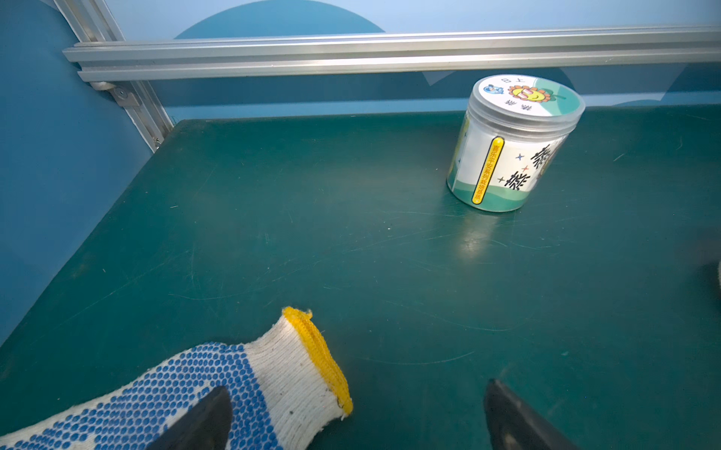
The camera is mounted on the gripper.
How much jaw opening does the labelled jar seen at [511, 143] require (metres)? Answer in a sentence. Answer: The labelled jar seen at [511, 143] measures 0.077 metres across.
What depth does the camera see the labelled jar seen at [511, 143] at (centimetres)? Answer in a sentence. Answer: The range from the camera to the labelled jar seen at [511, 143] is 19.5 centimetres.
